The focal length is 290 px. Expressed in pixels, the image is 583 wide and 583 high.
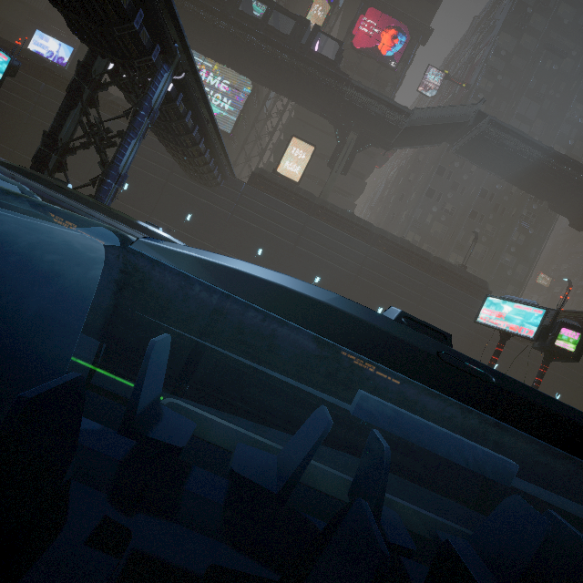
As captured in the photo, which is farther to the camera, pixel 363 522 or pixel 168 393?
pixel 168 393

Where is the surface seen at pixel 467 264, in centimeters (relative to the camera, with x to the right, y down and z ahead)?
(2271, -346, 3756)

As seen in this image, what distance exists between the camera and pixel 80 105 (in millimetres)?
11836

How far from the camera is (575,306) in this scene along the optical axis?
62.1 metres

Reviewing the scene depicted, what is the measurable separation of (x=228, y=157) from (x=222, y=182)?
123 inches

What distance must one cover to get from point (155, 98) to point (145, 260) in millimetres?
15110

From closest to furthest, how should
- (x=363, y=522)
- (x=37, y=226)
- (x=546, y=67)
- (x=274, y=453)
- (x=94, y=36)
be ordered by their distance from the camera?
1. (x=363, y=522)
2. (x=37, y=226)
3. (x=274, y=453)
4. (x=94, y=36)
5. (x=546, y=67)

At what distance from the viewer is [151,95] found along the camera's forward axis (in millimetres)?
11570

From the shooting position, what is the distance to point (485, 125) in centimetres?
2595

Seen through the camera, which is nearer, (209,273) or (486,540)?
(209,273)

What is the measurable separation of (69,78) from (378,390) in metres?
33.6

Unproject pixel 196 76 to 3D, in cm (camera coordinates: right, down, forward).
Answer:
(-426, -965, 1305)

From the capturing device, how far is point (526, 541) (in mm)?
2535

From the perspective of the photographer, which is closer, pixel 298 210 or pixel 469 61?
pixel 298 210

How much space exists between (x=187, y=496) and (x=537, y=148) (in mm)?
37132

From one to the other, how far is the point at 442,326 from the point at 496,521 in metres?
25.6

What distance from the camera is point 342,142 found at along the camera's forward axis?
28734 millimetres

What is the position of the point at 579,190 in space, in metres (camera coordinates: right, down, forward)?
(27.80, -9.71, 28.11)

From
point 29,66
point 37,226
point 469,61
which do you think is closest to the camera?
point 37,226

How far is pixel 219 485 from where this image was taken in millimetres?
2557

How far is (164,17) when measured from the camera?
10.5 m

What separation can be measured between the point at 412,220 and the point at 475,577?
3780 cm

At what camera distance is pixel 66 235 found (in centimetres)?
220
